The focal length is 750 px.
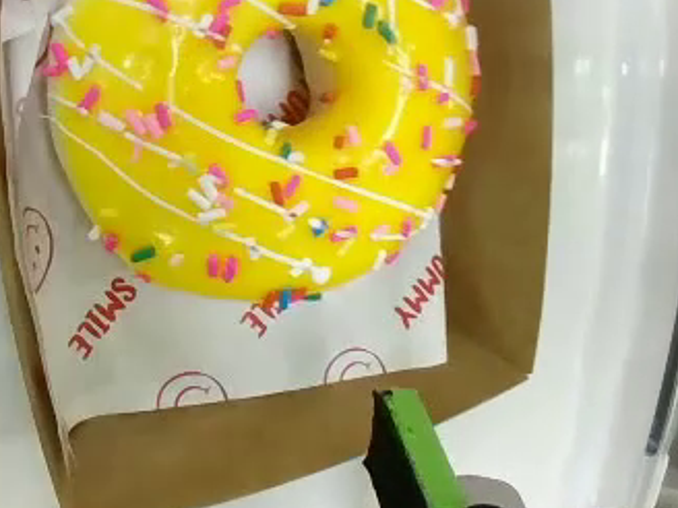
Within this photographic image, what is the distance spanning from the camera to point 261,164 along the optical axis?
13.6cm

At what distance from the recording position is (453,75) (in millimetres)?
150

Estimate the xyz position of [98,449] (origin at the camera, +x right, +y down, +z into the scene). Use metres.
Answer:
(-0.053, 0.046, 0.161)

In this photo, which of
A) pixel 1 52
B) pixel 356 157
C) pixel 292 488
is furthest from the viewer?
pixel 292 488

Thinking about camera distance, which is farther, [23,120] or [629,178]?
[629,178]

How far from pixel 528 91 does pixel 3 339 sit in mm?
137

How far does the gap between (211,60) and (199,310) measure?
2.65 inches

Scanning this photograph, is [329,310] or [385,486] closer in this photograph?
[385,486]

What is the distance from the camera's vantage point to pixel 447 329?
21.2 cm

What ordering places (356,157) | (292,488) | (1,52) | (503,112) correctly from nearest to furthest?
(1,52) < (356,157) < (503,112) < (292,488)

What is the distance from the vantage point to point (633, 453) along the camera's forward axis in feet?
0.973

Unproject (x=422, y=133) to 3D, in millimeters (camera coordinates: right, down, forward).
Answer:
(17, -24, 149)

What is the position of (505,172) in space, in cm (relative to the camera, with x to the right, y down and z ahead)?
(4.3, -2.0, 18.7)

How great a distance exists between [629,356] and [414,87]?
0.627ft

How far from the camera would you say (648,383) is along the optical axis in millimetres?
287

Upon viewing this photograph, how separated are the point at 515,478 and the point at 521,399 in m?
0.035

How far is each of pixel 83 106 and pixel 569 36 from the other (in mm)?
161

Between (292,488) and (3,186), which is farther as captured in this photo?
(292,488)

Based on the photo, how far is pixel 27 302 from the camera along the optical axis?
14.0cm

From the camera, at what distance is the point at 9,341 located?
15.4 centimetres

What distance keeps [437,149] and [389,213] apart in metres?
0.017

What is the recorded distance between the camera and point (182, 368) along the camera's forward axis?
17.4cm

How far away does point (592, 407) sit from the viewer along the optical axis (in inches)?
11.29
